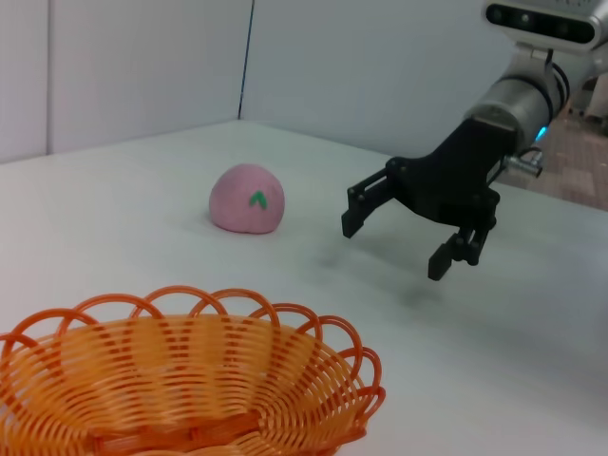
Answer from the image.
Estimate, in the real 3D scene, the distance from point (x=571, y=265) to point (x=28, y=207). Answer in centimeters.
47.7 centimeters.
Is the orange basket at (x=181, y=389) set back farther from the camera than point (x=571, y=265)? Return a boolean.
False
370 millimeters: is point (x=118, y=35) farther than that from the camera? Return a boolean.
True
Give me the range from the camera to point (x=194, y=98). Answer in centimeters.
78.1 centimeters.
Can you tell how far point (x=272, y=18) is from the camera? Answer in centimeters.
84.3 centimeters.
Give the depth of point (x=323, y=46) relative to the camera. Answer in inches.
32.8 inches.
